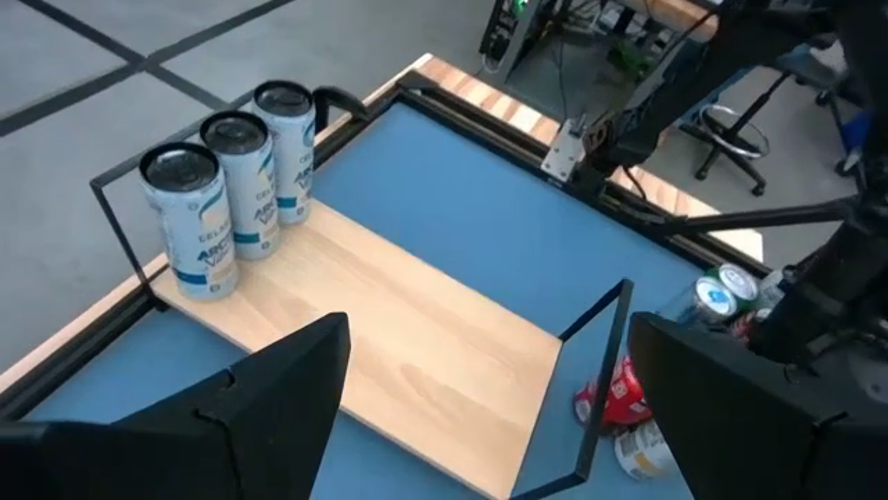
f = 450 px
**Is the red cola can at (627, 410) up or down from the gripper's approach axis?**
It's down in the gripper's frame.

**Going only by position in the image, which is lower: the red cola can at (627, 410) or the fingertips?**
In the image, the red cola can at (627, 410) appears lower than the fingertips.

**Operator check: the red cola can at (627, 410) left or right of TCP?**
Should be right.

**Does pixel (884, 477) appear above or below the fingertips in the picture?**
In the picture, pixel (884, 477) is below the fingertips.

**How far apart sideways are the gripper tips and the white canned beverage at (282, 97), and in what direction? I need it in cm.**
Looks like 17 cm left.

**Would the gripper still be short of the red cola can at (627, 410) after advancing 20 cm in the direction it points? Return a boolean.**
true

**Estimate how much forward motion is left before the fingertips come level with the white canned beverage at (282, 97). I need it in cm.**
Close to 35 cm.

